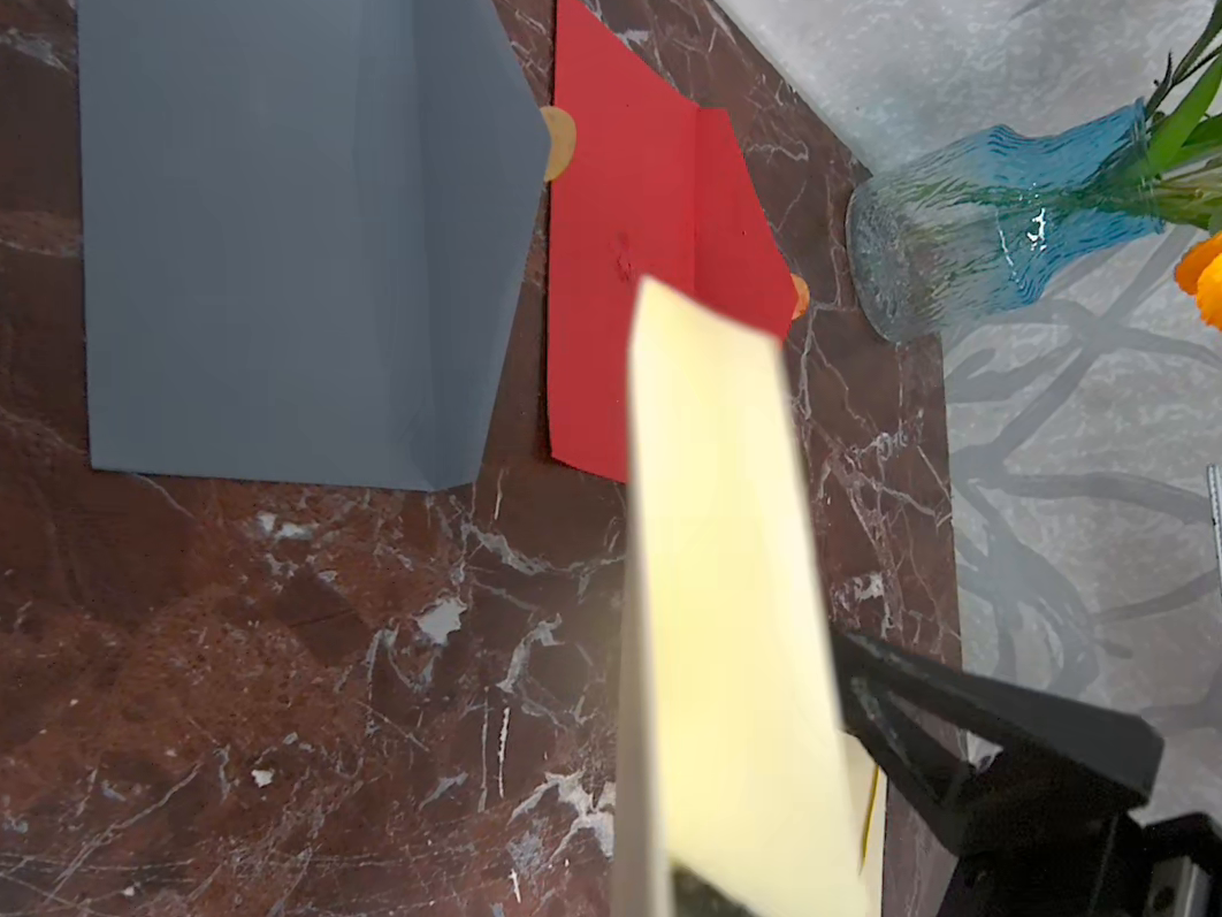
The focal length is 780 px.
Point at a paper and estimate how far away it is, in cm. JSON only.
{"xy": [318, 144], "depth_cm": 27.0}
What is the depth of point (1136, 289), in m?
0.73
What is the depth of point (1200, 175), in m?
0.48
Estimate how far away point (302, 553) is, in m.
0.25
